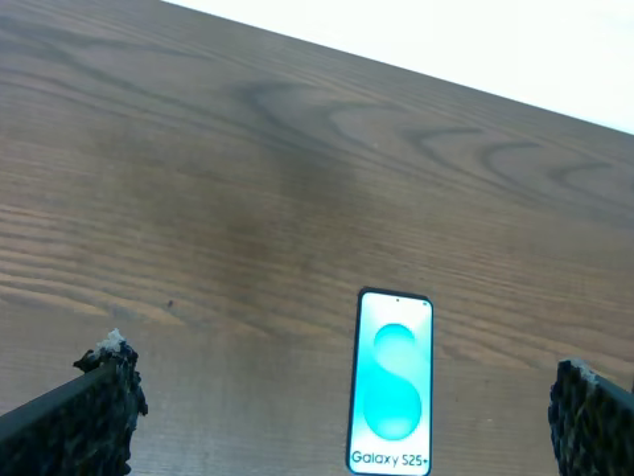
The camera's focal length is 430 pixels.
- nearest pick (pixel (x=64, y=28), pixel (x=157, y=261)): Pixel (x=157, y=261).
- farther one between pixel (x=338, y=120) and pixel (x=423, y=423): Pixel (x=338, y=120).
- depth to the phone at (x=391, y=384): 0.390 metres.
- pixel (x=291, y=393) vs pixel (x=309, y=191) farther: Pixel (x=309, y=191).
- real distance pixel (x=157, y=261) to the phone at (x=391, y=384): 0.238 metres.
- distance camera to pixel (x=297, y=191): 0.444 metres.
